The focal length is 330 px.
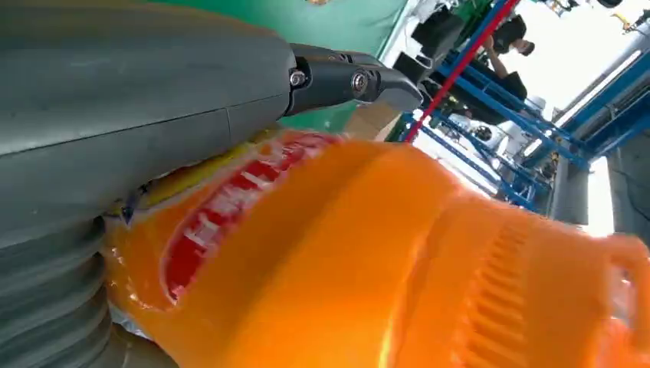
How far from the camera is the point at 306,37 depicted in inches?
20.54

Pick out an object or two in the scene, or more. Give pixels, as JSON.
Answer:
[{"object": "palm", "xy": [114, 114]}, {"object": "bottle", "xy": [346, 261]}]
